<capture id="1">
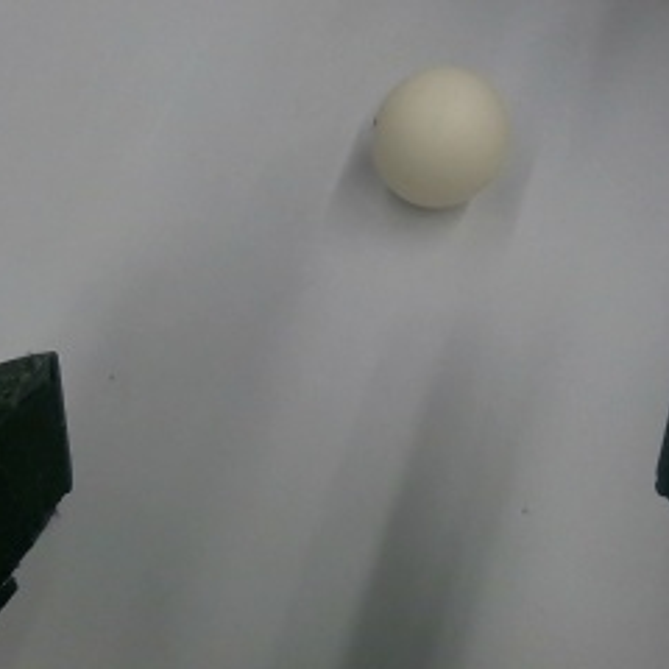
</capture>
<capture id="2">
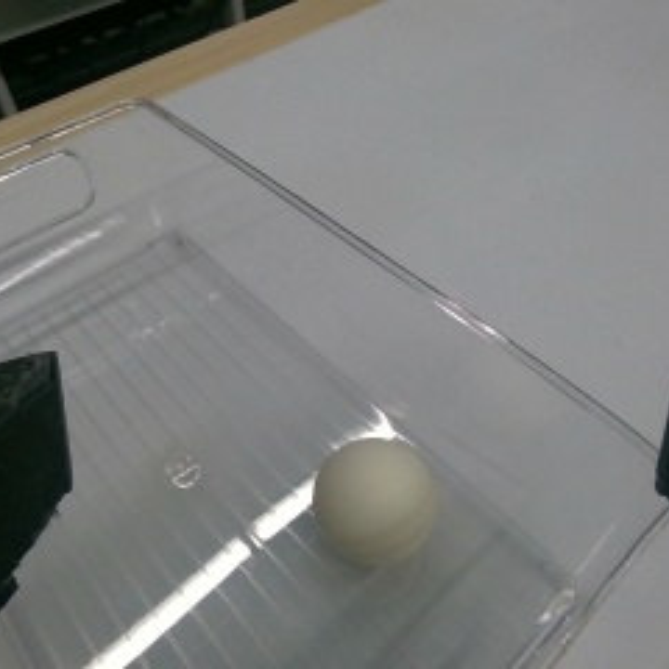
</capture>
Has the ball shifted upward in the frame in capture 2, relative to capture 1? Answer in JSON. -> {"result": "no"}
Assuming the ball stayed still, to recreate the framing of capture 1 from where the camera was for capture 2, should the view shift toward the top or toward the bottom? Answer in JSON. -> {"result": "toward the bottom"}
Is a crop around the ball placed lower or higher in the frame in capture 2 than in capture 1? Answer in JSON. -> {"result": "lower"}
